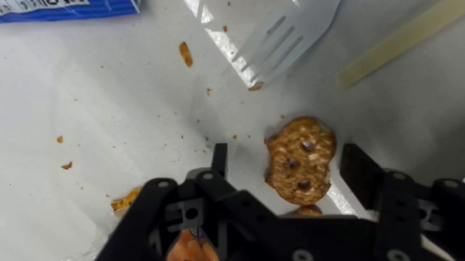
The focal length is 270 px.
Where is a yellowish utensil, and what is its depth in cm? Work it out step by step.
Location: (395, 45)
Edge pixels: (396, 31), (407, 49)
Size in pixels = √((407 - 396)² + (49 - 31)²) = 21 px
Real size ≈ 1.1 cm
Depth = focal length · real size / size in pixels = 270 · 1.1 / 21 = 14.1 cm
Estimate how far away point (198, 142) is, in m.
0.17
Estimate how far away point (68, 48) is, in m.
0.16
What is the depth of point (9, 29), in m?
0.16
